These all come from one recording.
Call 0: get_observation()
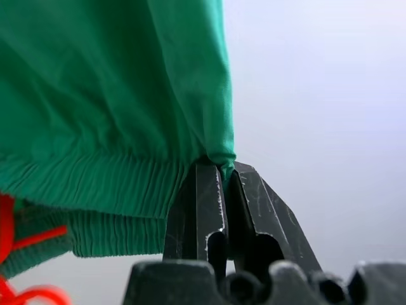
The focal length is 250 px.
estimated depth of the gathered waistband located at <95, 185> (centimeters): 11
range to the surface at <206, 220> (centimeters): 6
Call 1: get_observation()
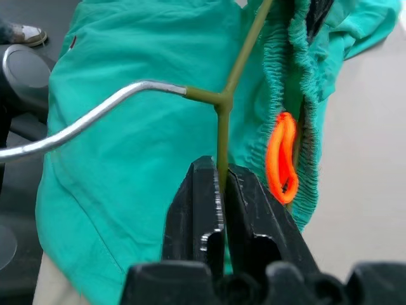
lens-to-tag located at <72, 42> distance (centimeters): 23
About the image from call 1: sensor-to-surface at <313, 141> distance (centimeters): 13
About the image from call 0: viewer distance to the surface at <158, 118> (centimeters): 11
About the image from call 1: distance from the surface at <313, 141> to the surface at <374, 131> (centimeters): 17
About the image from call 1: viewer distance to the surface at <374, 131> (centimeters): 25
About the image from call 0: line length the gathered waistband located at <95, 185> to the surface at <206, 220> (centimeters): 7
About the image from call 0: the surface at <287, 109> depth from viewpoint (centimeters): 45
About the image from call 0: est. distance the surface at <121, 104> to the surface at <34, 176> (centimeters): 6
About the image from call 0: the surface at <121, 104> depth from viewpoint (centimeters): 11
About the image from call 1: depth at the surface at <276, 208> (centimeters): 7
